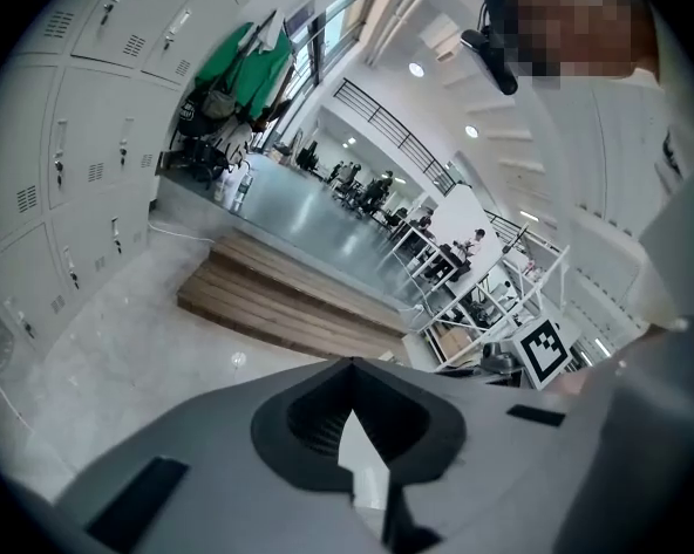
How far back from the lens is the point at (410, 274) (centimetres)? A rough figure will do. About 338 centimetres from the camera.
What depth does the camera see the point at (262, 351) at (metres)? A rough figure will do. The camera is 0.90 metres from the point at (262, 351).
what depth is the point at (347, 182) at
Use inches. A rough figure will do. Its depth is about 188 inches.
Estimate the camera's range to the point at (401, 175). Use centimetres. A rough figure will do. Looks like 608 centimetres.
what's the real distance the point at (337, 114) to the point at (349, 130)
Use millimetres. My estimate is 735 millimetres.
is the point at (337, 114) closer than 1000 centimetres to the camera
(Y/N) Y
